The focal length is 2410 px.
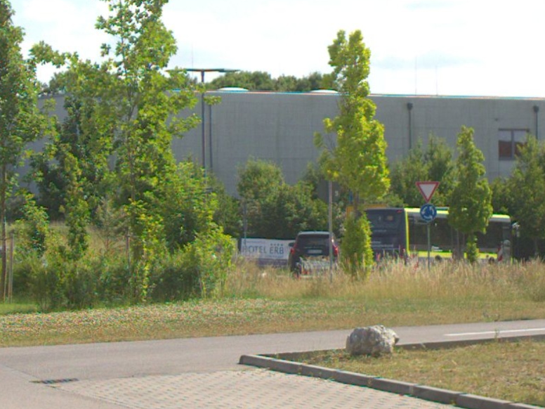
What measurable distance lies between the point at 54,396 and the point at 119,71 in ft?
68.5

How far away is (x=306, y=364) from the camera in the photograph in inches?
1028

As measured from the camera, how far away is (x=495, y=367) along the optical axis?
25897mm

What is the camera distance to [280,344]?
30442 mm

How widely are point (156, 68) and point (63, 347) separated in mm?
13278

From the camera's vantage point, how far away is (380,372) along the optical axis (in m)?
25.5

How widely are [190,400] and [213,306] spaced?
16011 mm

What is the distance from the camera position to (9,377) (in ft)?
86.5

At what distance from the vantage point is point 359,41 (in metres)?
54.4

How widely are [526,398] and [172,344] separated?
9.01 meters

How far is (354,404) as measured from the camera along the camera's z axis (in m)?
21.8

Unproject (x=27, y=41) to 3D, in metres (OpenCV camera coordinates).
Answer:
(-5.06, -3.34, 49.53)

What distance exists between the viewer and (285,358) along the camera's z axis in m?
26.8

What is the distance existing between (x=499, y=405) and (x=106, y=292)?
20975mm

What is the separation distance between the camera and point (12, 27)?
49783 mm

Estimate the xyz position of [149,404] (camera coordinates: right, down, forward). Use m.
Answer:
(-1.14, 1.84, 22.32)

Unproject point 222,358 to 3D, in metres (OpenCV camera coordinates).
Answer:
(-0.59, 1.80, 28.31)
